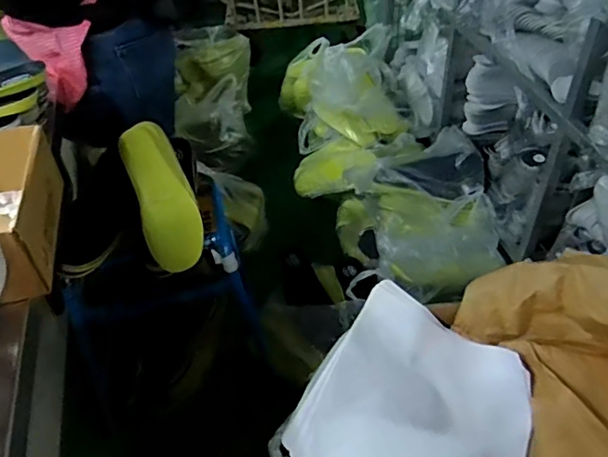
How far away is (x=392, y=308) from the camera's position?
2.905ft

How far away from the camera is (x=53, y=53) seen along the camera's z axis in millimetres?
962

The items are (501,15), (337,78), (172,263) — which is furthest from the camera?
(337,78)

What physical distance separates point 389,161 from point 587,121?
48.2 cm

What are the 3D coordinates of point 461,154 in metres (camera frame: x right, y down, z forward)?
(0.410, -0.193, 1.390)

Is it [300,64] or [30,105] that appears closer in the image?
[30,105]

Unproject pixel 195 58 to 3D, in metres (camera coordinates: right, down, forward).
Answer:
(-0.396, -0.618, 1.947)

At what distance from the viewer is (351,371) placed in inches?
31.09

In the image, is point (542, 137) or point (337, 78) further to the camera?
point (337, 78)

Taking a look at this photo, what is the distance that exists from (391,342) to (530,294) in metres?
0.232

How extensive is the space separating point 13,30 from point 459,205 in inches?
40.83

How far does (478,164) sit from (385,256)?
0.402 metres

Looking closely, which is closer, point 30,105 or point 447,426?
point 30,105

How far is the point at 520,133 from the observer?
4.323 ft

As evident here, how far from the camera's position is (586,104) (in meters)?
0.979

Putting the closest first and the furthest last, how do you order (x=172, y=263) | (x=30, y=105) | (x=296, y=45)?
(x=30, y=105) < (x=172, y=263) < (x=296, y=45)

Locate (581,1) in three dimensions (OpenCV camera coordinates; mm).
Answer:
(498, -408, 959)

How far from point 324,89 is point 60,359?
40.72 inches

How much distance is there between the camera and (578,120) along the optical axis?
0.992m

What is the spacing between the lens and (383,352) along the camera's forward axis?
2.772 feet

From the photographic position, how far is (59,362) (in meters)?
1.106

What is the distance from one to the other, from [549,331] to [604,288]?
0.352 ft

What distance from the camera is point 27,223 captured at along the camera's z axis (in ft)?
1.867
